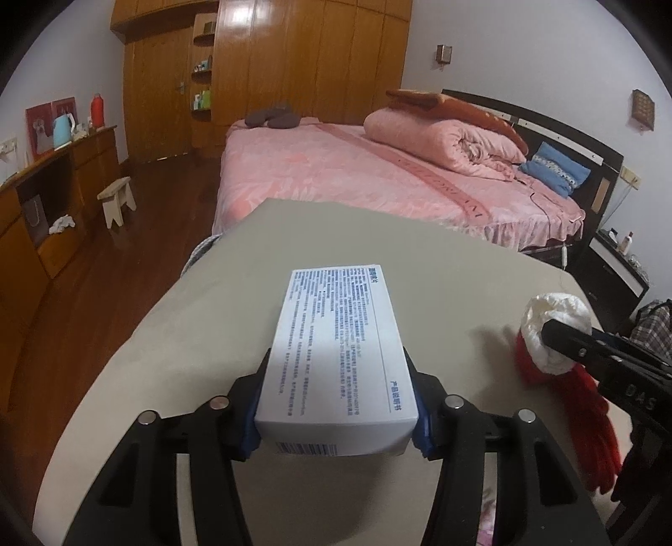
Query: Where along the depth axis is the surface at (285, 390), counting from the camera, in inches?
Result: 3.3 in
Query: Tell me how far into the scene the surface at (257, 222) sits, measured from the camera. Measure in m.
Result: 0.313 m
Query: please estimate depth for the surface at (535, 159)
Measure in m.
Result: 1.197 m
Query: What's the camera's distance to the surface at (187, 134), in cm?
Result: 242.3 cm
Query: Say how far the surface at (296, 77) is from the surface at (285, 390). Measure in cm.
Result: 312.4 cm
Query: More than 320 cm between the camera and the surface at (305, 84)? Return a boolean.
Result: false
